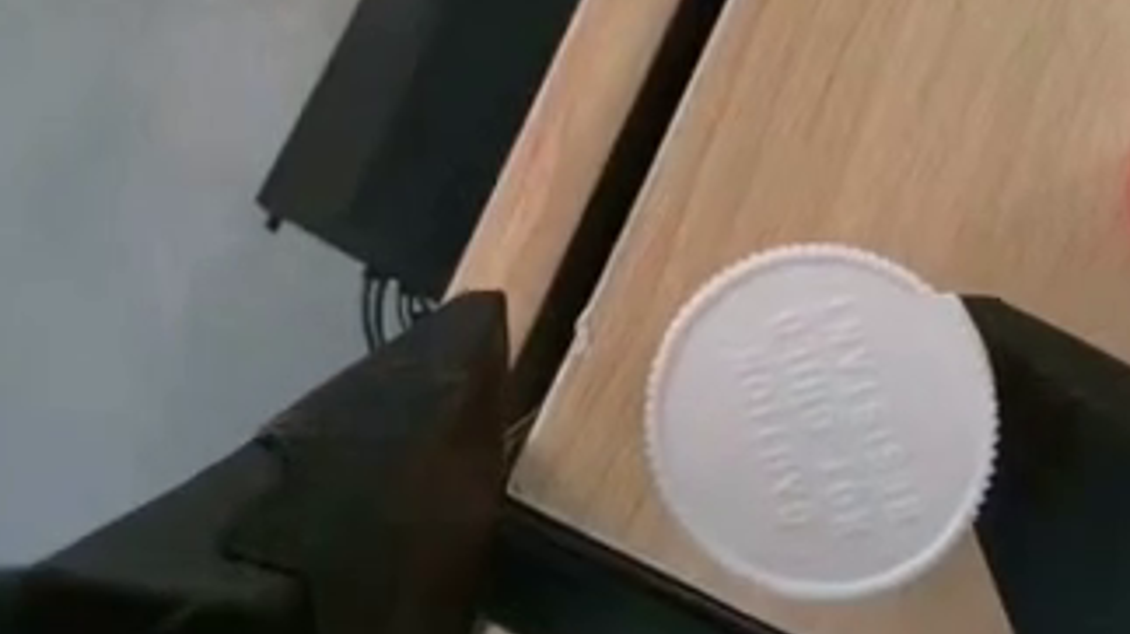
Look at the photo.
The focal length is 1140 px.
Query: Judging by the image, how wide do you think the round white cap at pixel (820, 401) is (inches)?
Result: approximately 1 inch
